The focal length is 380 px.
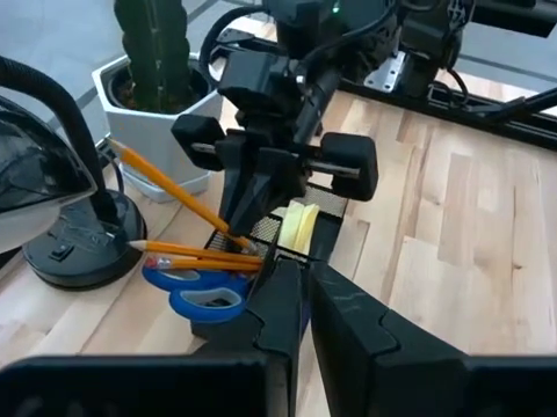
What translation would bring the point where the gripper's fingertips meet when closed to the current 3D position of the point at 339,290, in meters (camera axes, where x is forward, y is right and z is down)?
(-0.025, 0.006, -0.002)

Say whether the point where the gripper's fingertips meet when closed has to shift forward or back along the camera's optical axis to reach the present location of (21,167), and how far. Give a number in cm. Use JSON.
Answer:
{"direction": "forward", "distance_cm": 8.4}

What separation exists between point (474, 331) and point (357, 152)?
262 millimetres

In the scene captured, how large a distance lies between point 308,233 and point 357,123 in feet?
0.88

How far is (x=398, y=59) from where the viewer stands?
0.68 m

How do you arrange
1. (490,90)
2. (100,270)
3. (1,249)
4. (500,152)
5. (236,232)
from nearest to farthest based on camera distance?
(1,249), (236,232), (100,270), (500,152), (490,90)

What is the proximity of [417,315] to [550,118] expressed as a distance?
1.528ft

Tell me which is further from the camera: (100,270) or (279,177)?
(100,270)

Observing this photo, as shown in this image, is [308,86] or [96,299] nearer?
[308,86]

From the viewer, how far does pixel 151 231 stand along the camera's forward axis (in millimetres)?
448

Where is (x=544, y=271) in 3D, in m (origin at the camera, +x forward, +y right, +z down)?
(0.459, 0.324, 0.077)

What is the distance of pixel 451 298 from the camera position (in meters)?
0.42

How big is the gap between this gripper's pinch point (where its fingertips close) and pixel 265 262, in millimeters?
223

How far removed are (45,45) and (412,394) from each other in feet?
8.89

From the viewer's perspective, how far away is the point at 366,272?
43.7 centimetres

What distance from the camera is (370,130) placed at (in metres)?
0.61

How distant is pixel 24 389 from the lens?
34mm

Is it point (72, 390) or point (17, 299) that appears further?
point (17, 299)

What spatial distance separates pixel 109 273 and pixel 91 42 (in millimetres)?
2339

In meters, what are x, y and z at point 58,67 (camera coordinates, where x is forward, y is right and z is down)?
(2.039, -1.214, -0.778)

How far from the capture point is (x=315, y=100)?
0.33 m

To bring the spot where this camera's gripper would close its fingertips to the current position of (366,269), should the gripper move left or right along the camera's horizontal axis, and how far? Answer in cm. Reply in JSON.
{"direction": "right", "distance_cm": 9.4}

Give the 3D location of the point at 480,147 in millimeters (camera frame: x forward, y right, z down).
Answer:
(604, 323, -97)

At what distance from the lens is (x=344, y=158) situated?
0.28m

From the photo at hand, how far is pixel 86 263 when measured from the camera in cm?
37.8

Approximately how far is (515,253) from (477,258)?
0.183 ft

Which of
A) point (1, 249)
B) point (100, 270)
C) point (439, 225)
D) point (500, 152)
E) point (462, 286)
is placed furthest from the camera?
point (500, 152)
